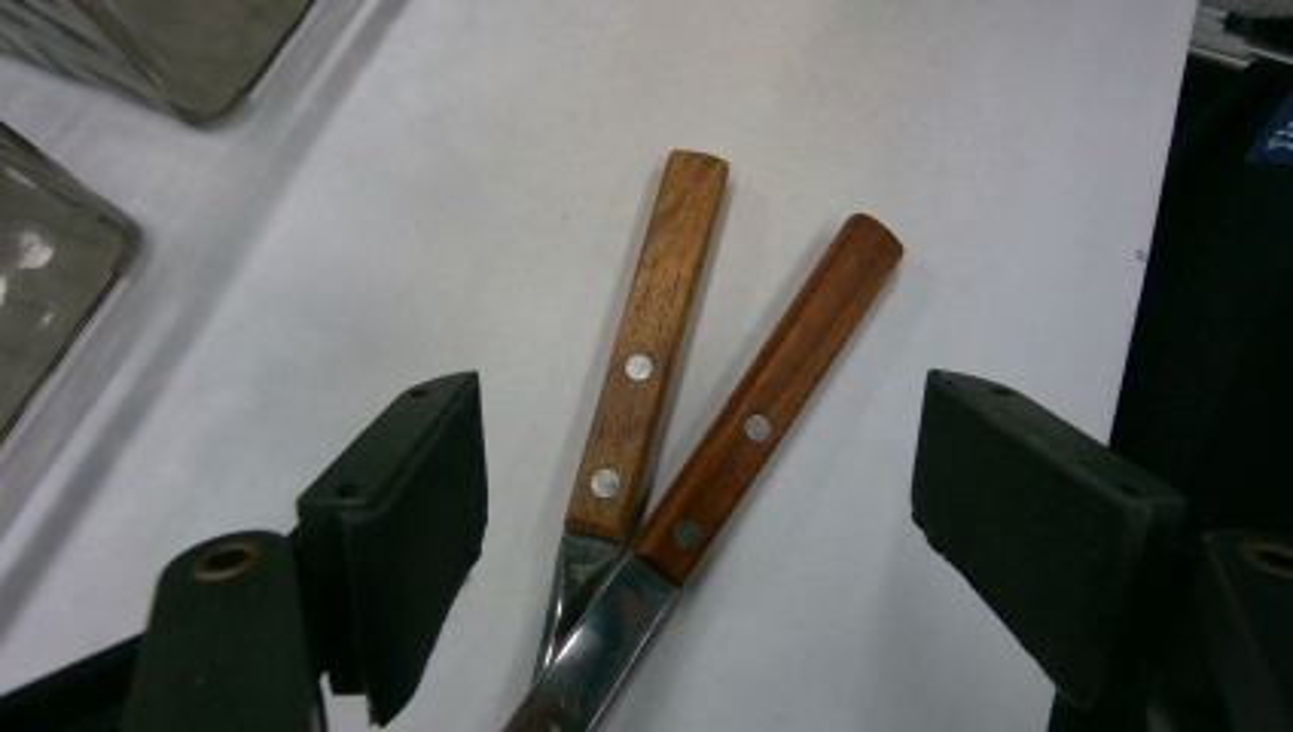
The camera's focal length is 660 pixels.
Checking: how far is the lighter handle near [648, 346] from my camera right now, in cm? 14.9 cm.
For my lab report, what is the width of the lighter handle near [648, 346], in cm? 1.4 cm.
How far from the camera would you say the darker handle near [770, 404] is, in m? 0.145 m.
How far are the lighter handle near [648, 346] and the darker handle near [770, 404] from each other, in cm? 3.0 cm.
